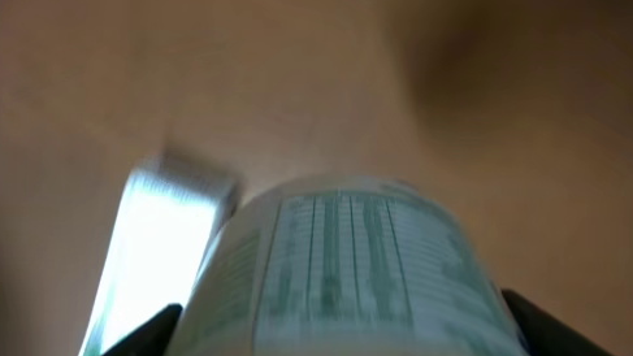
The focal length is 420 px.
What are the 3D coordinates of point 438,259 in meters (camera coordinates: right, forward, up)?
(0.022, 0.075, -0.015)

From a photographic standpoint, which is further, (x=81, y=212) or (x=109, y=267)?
(x=81, y=212)

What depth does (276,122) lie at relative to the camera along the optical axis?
0.232 m

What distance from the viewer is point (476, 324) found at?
0.216 ft

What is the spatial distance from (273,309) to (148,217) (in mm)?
181

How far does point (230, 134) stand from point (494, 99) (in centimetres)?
14.2

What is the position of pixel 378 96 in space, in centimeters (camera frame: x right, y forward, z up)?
(3.3, 22.1, 4.3)

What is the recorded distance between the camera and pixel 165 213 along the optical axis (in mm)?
223

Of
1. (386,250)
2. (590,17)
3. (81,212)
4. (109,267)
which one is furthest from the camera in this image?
(81,212)

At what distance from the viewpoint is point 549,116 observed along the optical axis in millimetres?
209

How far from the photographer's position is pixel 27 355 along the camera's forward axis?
0.277 metres

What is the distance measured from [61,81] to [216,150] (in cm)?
10.1

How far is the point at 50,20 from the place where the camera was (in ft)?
0.806

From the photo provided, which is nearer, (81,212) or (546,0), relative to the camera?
(546,0)

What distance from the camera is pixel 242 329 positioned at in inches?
2.44

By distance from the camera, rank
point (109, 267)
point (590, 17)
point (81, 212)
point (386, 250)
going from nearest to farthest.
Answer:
point (386, 250), point (590, 17), point (109, 267), point (81, 212)

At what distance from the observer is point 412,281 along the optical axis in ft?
0.222

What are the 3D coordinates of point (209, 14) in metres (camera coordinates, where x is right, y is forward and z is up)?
(-0.057, 0.231, 0.089)

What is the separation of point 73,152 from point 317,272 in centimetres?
23.8

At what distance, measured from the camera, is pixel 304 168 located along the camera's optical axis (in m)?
0.233

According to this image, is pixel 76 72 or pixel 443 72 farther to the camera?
pixel 76 72

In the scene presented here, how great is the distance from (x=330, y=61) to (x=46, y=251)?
209 mm

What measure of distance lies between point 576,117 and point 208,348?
8.40 inches
